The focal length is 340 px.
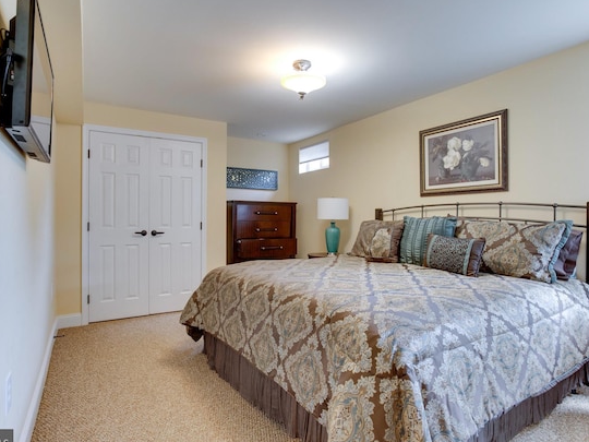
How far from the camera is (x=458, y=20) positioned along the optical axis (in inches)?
84.8

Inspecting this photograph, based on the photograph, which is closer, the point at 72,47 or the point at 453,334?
the point at 453,334

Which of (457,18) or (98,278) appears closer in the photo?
(457,18)

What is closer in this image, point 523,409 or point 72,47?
point 523,409

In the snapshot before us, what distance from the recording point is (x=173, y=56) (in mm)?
2613

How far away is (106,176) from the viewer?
12.2 feet

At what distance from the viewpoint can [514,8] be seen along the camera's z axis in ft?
6.68

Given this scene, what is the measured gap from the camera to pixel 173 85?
3.18 metres

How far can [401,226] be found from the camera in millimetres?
3209

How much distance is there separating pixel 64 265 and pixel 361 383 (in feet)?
11.5

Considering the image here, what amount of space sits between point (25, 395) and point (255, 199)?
13.0ft

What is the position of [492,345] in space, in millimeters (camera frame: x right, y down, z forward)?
(865, 544, 1523)

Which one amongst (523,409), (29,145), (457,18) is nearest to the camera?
(29,145)

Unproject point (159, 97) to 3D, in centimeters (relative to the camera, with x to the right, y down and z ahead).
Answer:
(-138, -126, 349)

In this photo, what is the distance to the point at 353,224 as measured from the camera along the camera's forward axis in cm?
442

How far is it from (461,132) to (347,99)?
1146 mm

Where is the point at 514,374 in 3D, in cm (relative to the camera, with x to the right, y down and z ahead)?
(101, 70, 160)

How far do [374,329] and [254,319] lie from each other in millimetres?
892

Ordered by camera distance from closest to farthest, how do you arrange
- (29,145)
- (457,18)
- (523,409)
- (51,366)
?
(29,145), (523,409), (457,18), (51,366)

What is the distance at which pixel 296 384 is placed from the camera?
5.31 feet

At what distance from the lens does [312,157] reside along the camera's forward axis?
17.2 feet

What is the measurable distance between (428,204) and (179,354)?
2.72 m

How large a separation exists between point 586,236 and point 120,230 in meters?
4.19
